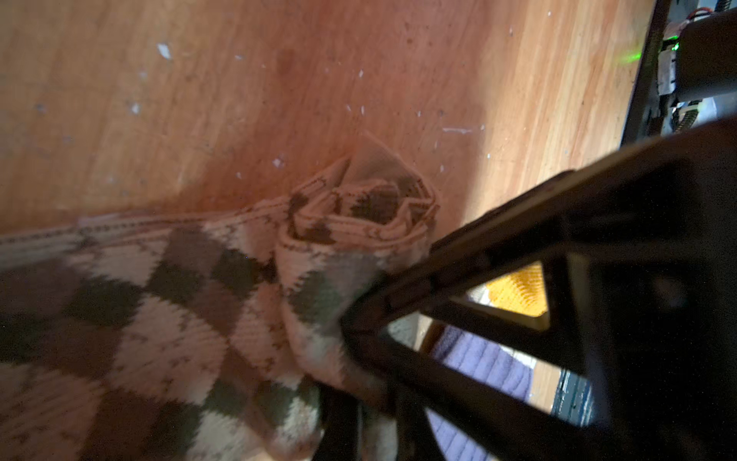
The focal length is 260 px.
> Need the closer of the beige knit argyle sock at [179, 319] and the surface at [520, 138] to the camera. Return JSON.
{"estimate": "beige knit argyle sock at [179, 319]"}
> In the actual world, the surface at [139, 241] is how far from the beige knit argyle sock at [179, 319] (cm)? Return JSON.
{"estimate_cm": 2.3}
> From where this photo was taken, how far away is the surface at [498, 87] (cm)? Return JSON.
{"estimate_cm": 14.0}
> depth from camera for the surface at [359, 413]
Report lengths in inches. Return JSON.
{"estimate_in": 2.9}
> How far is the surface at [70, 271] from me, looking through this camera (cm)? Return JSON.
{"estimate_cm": 6.3}
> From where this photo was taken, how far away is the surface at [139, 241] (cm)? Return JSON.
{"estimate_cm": 6.8}
